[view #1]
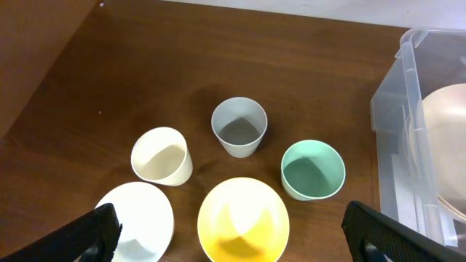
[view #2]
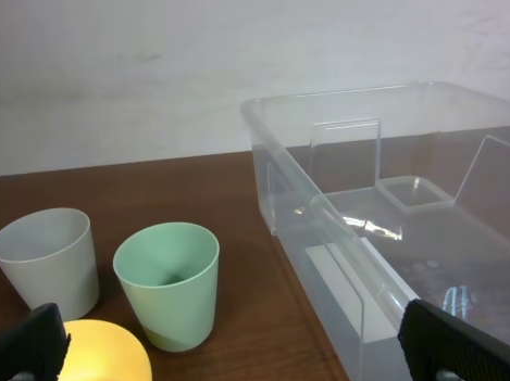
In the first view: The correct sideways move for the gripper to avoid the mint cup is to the left.
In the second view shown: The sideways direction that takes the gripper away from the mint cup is right.
